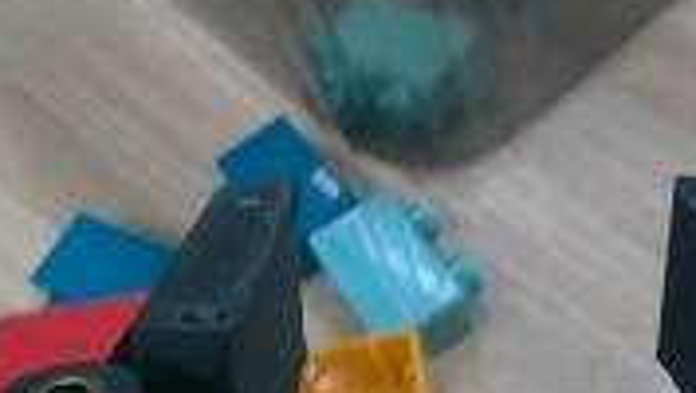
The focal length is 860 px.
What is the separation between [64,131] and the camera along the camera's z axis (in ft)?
0.765

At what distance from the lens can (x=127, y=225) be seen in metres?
0.210

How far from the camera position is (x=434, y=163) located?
0.194 metres

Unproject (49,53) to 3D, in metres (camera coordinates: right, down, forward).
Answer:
(-0.085, -0.041, 0.252)

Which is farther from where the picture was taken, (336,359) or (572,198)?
(572,198)

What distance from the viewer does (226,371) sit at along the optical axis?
0.071 m

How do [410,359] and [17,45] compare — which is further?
[17,45]

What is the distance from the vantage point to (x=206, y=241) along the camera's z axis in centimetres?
8.7

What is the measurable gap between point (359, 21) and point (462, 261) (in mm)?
50

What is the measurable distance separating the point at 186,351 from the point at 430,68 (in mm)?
104

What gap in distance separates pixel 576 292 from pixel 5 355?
10.9cm

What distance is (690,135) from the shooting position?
0.185m

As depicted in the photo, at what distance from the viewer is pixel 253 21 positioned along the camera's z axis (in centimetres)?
22.7

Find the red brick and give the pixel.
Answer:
[57,347]

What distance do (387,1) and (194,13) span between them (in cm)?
11.3

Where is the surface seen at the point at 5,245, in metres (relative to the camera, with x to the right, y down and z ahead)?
(-0.083, 0.012, 0.216)

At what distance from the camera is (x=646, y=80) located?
0.196 meters

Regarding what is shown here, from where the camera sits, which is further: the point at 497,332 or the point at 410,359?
the point at 497,332
